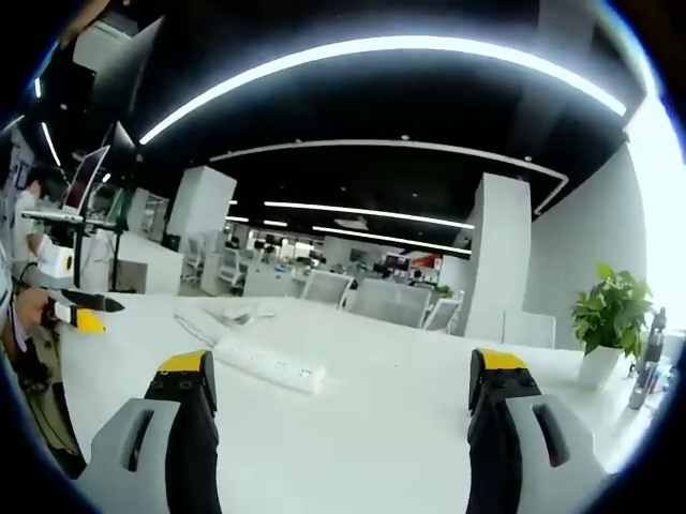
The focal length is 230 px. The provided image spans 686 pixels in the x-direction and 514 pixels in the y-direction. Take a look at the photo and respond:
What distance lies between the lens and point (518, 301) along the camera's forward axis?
213.4 centimetres

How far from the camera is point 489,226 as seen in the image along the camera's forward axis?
2.37 meters

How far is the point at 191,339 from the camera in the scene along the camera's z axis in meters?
0.39

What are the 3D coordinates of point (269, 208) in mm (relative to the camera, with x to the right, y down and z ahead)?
(-1751, -1163, 5234)

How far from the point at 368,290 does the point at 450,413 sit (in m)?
1.09

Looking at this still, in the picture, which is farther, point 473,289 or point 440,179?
point 440,179

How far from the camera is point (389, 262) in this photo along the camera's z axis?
5082mm

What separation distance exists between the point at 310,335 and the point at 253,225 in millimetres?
5202

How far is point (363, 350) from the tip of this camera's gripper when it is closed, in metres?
0.53

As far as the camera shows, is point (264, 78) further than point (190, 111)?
No

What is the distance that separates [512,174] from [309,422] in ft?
10.80

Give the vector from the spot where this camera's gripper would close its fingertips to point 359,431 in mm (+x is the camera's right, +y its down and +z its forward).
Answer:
(14, 188, 117)

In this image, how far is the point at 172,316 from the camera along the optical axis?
1.508 feet

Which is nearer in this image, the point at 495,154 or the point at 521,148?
the point at 521,148

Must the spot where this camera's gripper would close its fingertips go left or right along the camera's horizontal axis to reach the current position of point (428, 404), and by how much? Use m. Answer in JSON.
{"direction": "right", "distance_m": 0.150}

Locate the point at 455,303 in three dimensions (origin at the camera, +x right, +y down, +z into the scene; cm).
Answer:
(95.7, 40.2, 171.8)

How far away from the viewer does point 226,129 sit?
2.88 metres

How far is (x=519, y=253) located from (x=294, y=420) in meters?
2.99

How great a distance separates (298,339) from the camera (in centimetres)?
59.1

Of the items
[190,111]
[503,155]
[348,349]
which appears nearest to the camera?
[348,349]

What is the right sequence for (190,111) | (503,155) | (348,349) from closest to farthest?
(348,349)
(503,155)
(190,111)

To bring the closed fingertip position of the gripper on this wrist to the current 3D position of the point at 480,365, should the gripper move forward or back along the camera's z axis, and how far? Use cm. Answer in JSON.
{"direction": "back", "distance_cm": 4.5}

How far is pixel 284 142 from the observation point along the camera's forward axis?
314.6 centimetres

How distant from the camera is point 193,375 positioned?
0.07 m

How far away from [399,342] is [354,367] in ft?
1.08

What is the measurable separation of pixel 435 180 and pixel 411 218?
5.033 feet

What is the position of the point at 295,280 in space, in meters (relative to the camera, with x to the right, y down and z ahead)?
(-0.593, 0.306, 2.848)
